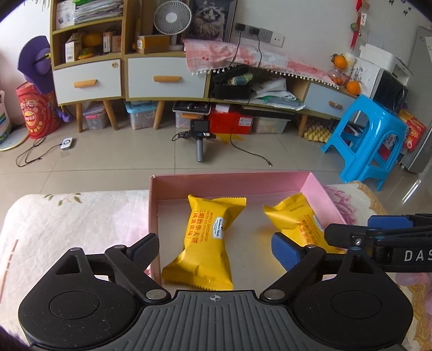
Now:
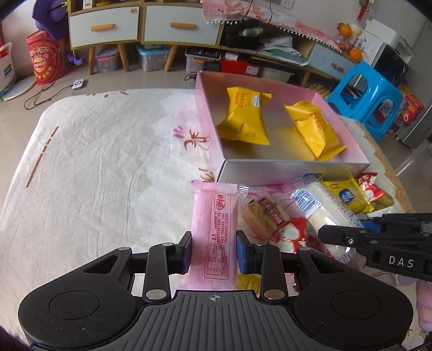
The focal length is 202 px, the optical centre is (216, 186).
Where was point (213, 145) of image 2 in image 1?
hidden
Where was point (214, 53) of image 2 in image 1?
[204, 107]
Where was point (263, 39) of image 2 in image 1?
[254, 84]
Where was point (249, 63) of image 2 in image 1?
[242, 114]
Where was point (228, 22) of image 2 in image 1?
[215, 71]
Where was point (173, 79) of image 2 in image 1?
[163, 137]
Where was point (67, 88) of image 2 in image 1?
[56, 147]
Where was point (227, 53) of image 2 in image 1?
[217, 105]
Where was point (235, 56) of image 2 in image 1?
[226, 107]
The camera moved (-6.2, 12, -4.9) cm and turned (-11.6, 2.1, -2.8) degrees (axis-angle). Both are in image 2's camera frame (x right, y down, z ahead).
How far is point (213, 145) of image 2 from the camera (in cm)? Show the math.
Match in image 1: hidden, so can't triangulate
Depth by eye: about 22.3 cm
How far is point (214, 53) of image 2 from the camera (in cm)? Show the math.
Match in image 1: (204, 107)
Lens distortion: too large to triangulate
Depth by eye: about 90.5 cm
